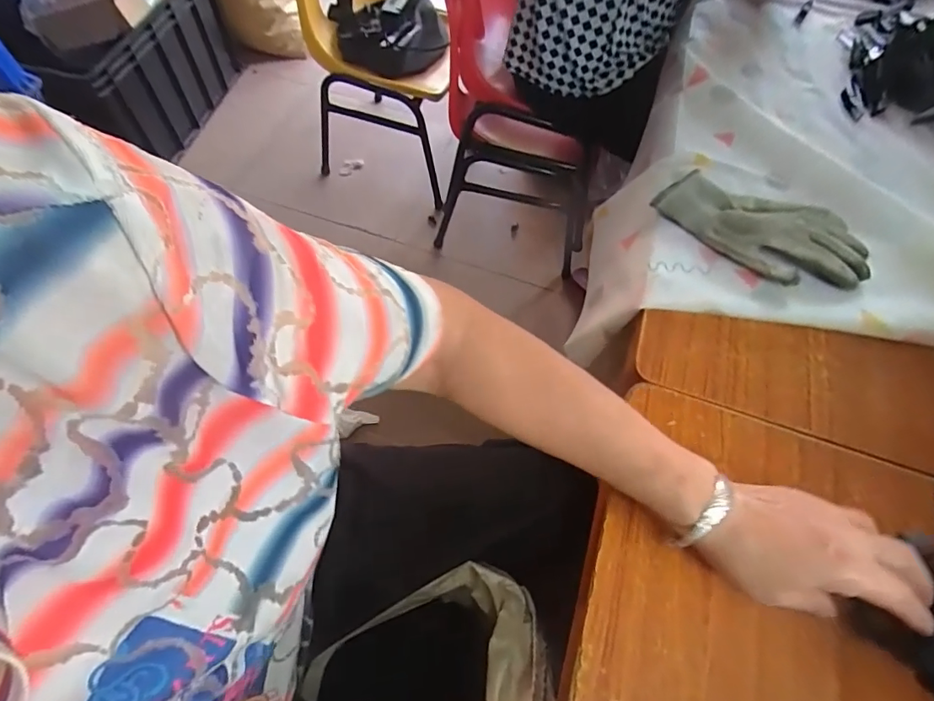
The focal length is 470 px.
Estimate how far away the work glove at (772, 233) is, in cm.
50.9
